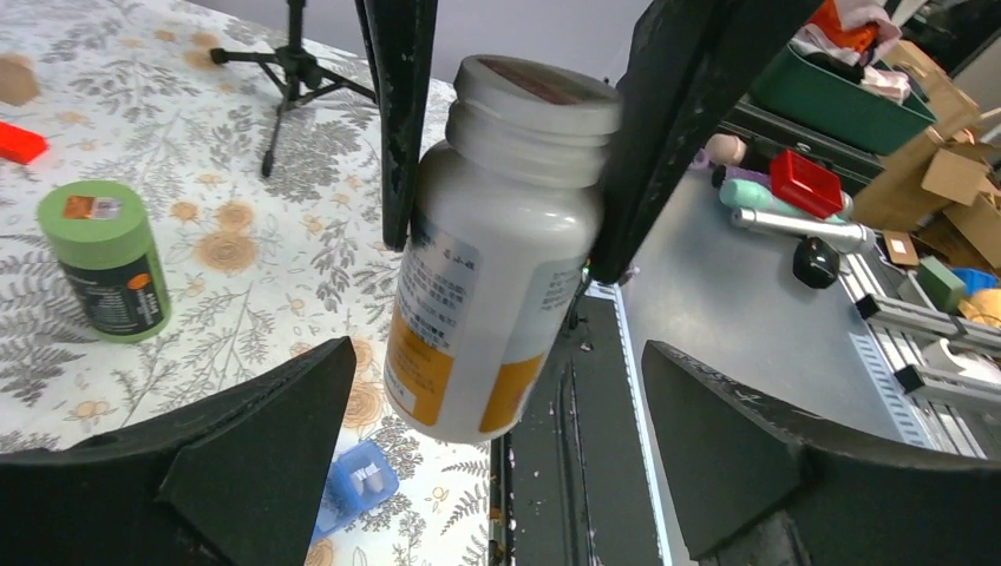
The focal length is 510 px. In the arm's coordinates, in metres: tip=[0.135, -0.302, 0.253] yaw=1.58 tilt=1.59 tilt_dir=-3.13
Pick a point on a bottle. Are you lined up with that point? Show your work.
Bottle: pixel (505, 221)
Spot straight below the gripper: (495, 352)
Gap right in the image ~ -0.012 m
Gap up in the image ~ 0.001 m
Image right, in the arm's axes = (cos(yaw), sin(yaw)) = (cos(1.58), sin(1.58)) = (-0.009, 1.000)
Image up, in the arm's axes = (-sin(yaw), cos(yaw)) = (-1.000, -0.009)
Move = gap right * image right + gap up * image up = -0.012 * (-0.009, 1.000) + 0.001 * (-1.000, -0.009) = (-0.001, -0.012) m
Goal = tip + move = (0.135, -0.302) + (-0.001, -0.012) = (0.134, -0.314) m
Distance to move = sqrt((-0.001)**2 + (-0.012)**2) = 0.012 m
Lined up (within 0.02 m)? 0.012 < 0.02, so yes
